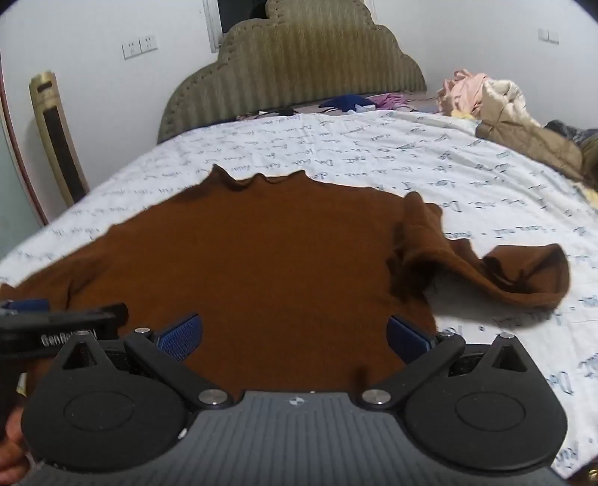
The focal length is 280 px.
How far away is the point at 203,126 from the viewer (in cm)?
125.6

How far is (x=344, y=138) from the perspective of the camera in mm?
622

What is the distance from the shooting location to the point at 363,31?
4.652ft

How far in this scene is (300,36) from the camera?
1257 mm

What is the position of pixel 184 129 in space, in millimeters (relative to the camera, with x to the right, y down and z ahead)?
(-540, -595, 1212)

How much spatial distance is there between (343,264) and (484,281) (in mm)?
135

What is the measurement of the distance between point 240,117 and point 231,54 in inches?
13.97

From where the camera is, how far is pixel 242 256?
0.969 feet

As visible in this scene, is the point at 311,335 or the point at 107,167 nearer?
the point at 311,335

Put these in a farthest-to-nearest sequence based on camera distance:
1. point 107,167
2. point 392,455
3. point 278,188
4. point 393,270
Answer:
point 107,167, point 278,188, point 393,270, point 392,455

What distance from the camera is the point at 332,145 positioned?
0.586 m

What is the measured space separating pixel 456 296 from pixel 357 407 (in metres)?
0.210

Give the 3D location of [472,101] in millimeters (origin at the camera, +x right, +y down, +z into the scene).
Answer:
(725, -600, 843)

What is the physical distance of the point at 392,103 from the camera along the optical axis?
1133mm

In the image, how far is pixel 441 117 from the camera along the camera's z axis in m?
0.664

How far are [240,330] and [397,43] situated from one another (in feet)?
7.538

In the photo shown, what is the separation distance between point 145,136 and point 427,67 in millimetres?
2273

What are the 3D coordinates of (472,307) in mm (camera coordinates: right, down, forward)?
(156, 50, 204)

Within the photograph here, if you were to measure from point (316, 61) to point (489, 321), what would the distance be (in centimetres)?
167.4

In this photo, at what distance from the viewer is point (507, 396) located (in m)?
0.045

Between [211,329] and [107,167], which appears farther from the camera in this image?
[107,167]

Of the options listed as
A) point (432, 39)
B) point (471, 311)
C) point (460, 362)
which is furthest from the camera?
point (432, 39)

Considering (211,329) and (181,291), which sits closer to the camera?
(211,329)
